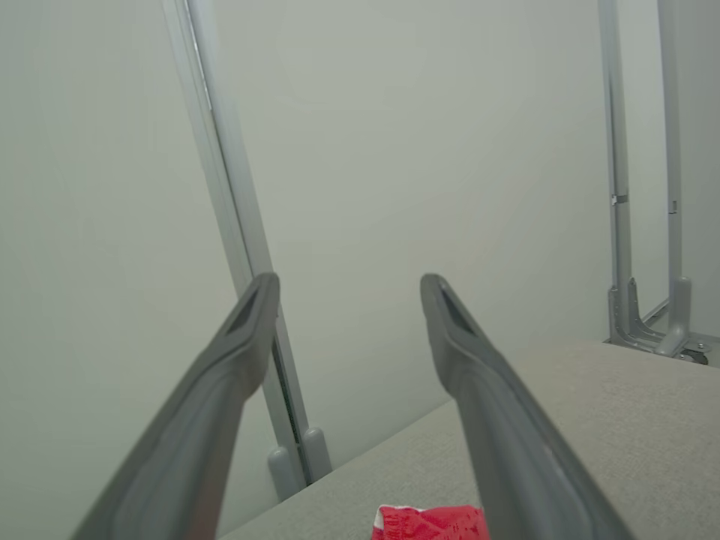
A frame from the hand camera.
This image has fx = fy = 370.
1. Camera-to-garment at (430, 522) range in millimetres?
about 282mm
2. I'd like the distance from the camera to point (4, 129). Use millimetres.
about 409mm
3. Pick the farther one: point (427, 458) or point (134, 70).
point (134, 70)
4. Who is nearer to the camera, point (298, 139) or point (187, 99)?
point (187, 99)
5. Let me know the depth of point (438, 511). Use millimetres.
about 290mm
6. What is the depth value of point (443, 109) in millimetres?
about 706mm
